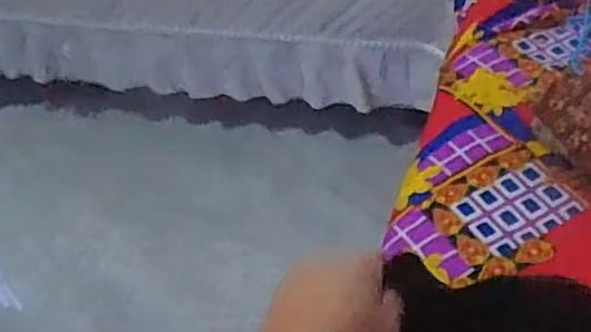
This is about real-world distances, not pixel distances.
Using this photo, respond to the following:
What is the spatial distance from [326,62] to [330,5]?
0.370ft

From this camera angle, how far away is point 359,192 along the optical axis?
135.5 cm

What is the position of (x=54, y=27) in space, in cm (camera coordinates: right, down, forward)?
(-47.9, -28.2, 154.9)

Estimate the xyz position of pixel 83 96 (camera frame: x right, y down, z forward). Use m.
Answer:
(-0.476, -0.159, 1.731)

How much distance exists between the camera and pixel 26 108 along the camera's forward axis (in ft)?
5.806

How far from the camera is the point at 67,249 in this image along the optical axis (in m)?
1.408

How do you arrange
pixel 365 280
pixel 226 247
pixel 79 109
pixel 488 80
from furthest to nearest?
pixel 79 109 > pixel 226 247 > pixel 488 80 > pixel 365 280

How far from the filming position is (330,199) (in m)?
1.354

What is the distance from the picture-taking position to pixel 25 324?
1.284 meters

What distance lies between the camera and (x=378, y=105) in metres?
1.365

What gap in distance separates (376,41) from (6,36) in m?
0.812

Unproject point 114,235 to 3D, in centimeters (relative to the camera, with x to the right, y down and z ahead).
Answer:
(-33.0, 13.2, 139.0)

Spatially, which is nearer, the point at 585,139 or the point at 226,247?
the point at 585,139

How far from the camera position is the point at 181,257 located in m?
1.298

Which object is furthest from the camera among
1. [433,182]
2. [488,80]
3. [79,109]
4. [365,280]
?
[79,109]

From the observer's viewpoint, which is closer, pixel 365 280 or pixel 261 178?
pixel 365 280

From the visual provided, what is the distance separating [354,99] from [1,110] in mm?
891

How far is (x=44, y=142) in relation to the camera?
1743 millimetres

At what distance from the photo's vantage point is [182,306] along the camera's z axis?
3.968ft

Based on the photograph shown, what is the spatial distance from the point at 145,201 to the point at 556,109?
1.003 m

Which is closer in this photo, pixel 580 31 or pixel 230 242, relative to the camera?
pixel 580 31

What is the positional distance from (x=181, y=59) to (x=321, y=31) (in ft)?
1.018

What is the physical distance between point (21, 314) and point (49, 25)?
23.77 inches
